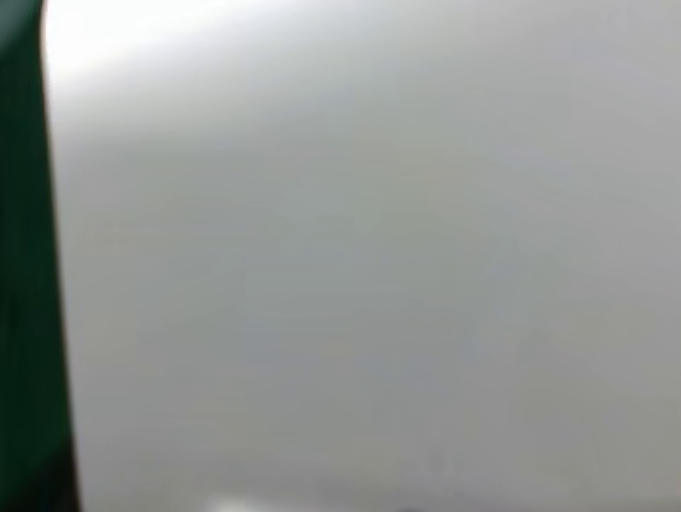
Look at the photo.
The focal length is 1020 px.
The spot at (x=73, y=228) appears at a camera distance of 3 inches.
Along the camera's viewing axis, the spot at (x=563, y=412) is 3 inches out.
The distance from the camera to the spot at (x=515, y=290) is 3 inches.
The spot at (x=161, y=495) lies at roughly 4 inches from the camera.
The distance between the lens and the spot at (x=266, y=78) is 3 inches.
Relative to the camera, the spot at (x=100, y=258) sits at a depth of 3 inches.
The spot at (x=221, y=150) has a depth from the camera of 3 inches.
